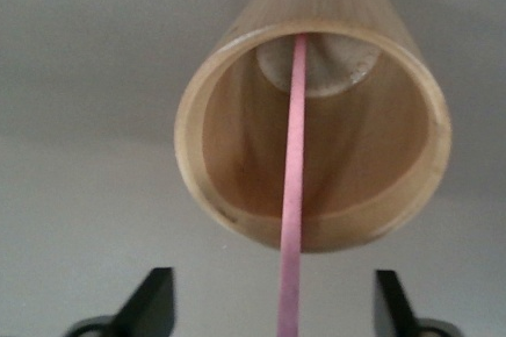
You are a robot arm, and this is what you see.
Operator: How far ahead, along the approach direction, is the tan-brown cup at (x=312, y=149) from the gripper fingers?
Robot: The tan-brown cup at (x=312, y=149) is 4.6 centimeters ahead.
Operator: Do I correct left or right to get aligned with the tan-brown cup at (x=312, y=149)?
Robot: Going by the photo, right.
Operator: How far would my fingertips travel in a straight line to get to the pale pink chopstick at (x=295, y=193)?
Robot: 3.7 centimeters in a straight line.
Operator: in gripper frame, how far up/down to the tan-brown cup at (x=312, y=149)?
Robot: Go 4.4 centimeters up.
